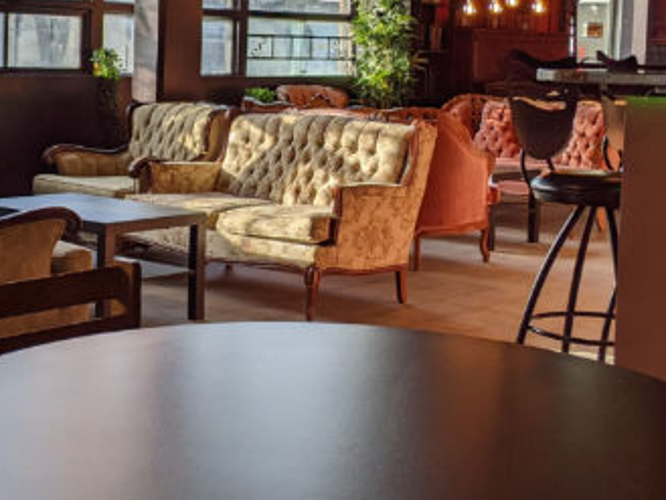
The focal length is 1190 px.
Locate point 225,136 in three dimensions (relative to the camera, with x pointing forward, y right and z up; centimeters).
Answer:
(758, -69, 73)

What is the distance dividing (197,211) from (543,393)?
14.2 ft

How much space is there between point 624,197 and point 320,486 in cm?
265

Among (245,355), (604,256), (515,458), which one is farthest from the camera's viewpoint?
(604,256)

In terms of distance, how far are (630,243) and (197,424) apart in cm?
251

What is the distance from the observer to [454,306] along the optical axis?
6371 mm

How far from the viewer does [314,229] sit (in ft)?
19.6

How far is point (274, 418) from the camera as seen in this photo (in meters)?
1.48

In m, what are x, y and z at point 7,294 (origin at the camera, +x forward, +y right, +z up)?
(2.02, -0.56, -0.08)

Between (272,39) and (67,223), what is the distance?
5829 mm

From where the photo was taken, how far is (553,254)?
4140 millimetres

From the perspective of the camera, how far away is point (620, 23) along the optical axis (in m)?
14.0

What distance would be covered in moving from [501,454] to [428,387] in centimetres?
28

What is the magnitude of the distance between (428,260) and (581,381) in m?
6.13

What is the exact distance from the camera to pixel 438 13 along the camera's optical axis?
11.3 metres

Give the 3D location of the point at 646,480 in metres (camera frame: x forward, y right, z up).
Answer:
(1.32, 0.33, -0.24)

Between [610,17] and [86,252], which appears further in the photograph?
[610,17]

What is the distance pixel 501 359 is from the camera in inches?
72.4

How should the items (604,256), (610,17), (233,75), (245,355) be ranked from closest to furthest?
(245,355)
(604,256)
(233,75)
(610,17)

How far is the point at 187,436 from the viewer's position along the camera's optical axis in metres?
1.40

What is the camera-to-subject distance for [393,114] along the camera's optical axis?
8.18m

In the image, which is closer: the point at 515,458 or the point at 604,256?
the point at 515,458

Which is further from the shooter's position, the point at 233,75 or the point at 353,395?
the point at 233,75
